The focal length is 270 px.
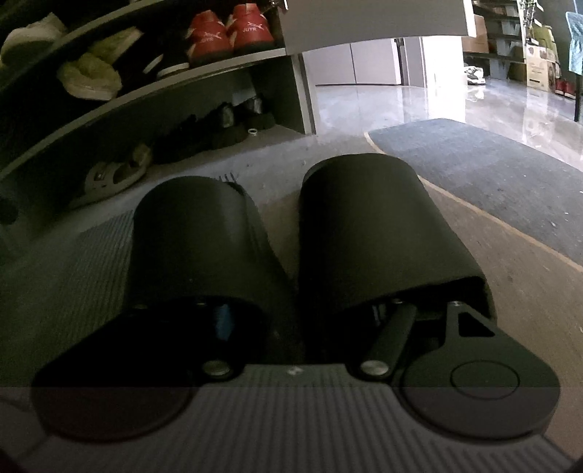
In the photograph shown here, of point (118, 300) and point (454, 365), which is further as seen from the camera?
point (118, 300)

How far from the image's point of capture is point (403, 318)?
0.260ft

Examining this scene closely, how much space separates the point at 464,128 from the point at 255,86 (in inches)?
21.77

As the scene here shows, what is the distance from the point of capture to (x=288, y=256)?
20.8cm

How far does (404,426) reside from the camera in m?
0.038

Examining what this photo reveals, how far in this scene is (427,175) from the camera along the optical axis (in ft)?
0.947

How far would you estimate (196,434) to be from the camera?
0.037m

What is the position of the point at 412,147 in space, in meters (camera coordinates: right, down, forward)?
(0.176, -0.136, 0.373)

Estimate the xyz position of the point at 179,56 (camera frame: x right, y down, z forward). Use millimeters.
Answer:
(-228, -352, 406)

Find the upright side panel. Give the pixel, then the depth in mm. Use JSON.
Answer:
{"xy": [304, 95], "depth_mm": 519}

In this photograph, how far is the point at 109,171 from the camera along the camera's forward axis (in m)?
0.490

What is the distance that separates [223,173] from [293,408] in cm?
42.2

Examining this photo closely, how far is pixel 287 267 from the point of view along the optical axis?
0.193m

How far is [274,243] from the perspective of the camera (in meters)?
0.230

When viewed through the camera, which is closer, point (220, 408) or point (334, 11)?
point (220, 408)

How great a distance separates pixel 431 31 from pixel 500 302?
1.020 feet

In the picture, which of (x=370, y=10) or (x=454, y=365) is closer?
(x=454, y=365)

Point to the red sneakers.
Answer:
(229, 32)

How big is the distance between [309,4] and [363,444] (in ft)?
1.838
